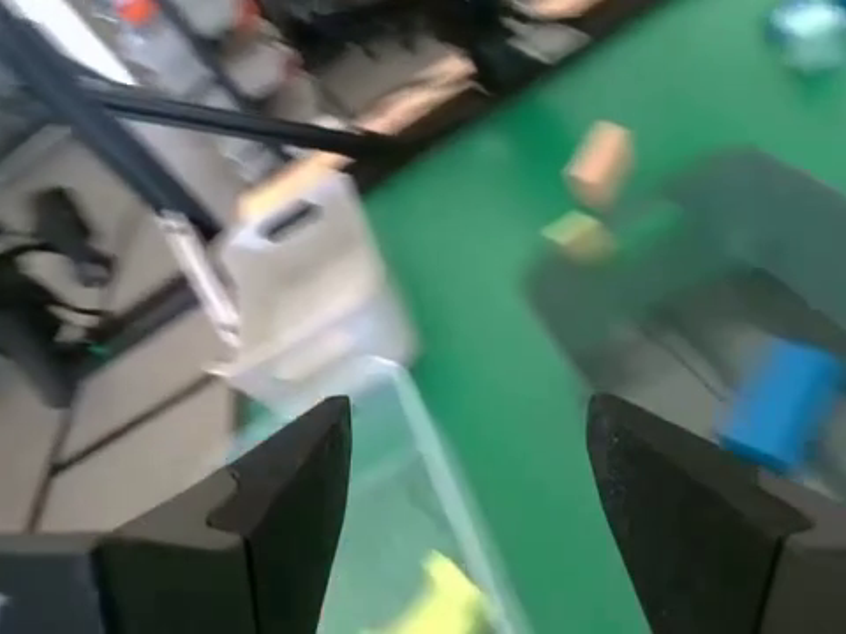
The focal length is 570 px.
The fingertips would come level with the blue block at (790, 393) after a forward move of fourteen centimetres.
Measured sideways from the fingers, the position of the blue block at (790, 393) is sixteen centimetres to the right.
